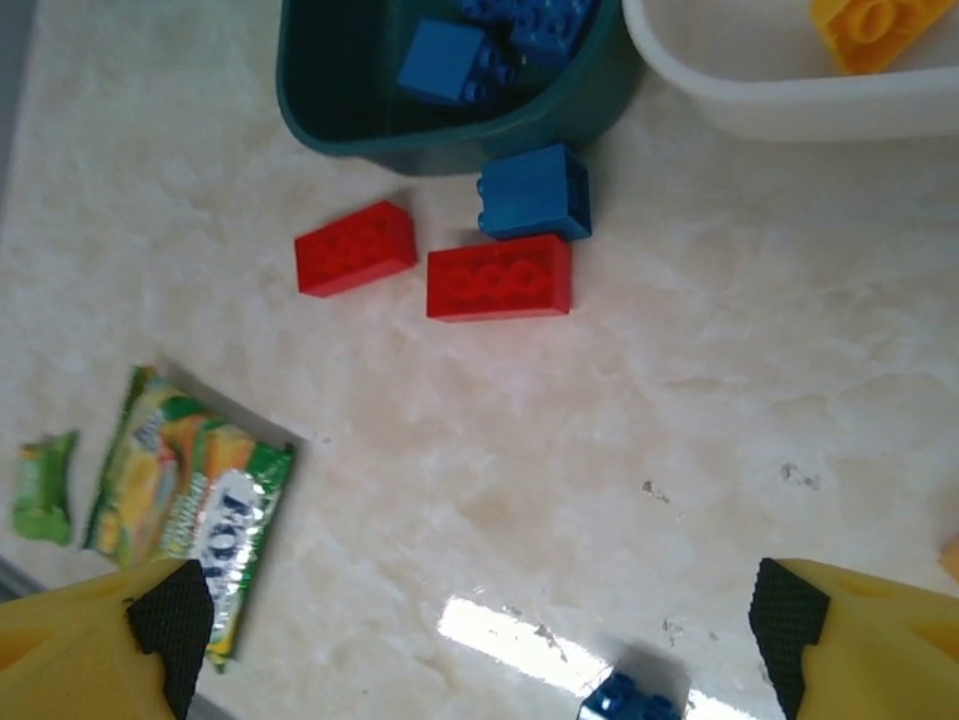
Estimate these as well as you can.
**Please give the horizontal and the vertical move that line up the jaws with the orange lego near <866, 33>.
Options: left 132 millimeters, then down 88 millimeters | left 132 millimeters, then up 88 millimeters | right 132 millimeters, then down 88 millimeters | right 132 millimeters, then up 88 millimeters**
right 132 millimeters, then up 88 millimeters

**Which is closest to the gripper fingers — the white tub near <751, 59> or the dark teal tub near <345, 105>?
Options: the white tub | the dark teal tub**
the white tub

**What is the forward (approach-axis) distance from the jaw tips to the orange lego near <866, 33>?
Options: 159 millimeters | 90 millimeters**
159 millimeters

